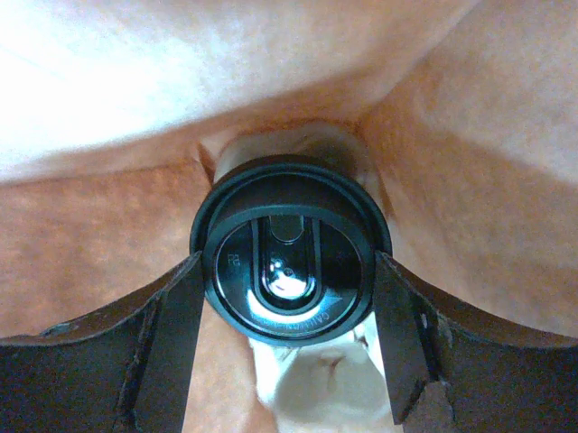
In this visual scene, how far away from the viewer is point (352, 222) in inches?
5.29

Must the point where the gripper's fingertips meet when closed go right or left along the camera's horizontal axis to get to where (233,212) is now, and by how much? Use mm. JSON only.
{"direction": "left", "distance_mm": 22}

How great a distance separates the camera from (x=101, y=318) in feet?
0.269

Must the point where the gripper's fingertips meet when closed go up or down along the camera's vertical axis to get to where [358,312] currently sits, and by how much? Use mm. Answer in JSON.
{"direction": "down", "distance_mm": 22}

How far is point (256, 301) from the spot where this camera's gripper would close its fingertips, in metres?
0.025

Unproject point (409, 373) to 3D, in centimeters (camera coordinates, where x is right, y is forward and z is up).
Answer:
(3.4, 10.4, -4.6)

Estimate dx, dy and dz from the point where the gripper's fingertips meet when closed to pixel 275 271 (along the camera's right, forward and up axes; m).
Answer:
(-0.007, 0.003, -0.004)

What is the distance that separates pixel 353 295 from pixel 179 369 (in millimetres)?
74

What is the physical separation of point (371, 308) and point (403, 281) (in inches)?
1.86

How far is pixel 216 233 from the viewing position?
138 millimetres

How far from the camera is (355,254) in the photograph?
14.4cm

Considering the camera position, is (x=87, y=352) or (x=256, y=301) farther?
(x=256, y=301)

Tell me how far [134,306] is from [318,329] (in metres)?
0.090

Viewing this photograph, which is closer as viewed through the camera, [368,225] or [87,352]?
[87,352]

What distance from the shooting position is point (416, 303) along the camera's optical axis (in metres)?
0.098

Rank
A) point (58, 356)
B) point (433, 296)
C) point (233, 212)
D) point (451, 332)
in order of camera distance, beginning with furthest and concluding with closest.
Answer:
point (233, 212)
point (433, 296)
point (451, 332)
point (58, 356)

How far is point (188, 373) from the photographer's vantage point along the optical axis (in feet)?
0.396

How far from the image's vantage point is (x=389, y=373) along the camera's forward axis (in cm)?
12.5

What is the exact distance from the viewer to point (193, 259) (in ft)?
0.441

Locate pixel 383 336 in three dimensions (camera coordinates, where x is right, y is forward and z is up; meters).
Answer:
(0.033, 0.132, -0.044)

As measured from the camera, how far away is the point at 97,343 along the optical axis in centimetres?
6.7

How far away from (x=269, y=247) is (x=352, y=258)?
3.5 cm

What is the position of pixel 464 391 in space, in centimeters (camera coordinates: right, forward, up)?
(3.4, 7.0, -3.5)

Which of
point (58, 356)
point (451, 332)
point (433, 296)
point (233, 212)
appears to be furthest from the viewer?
point (233, 212)

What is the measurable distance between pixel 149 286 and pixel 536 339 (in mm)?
97

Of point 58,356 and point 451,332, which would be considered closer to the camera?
point 58,356
